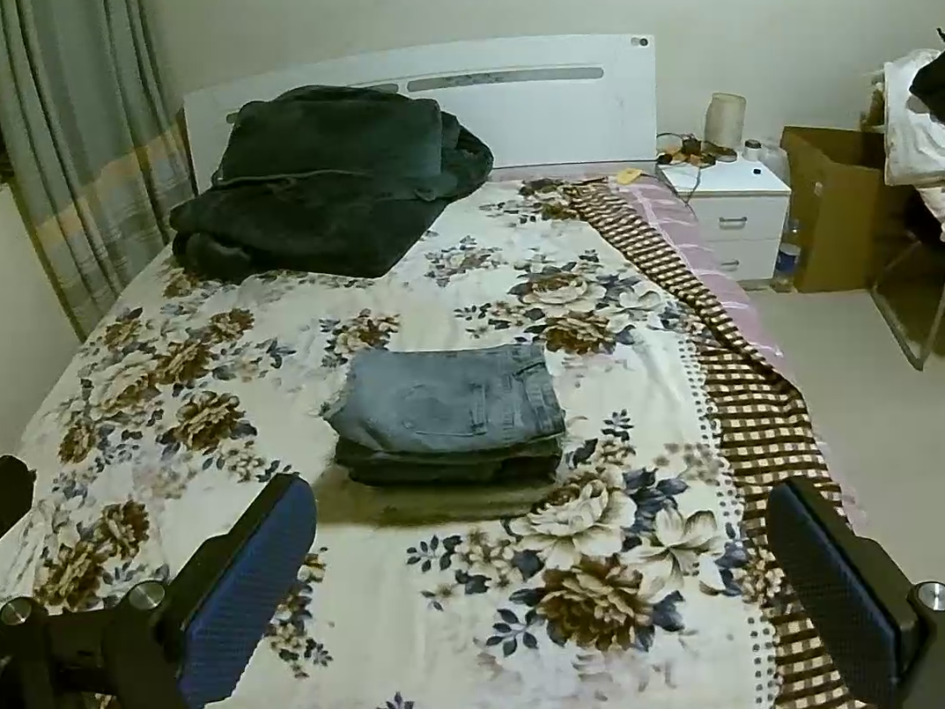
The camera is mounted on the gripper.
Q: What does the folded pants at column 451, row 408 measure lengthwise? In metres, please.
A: 0.338 m
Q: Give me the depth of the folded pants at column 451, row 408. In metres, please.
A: 0.807 m
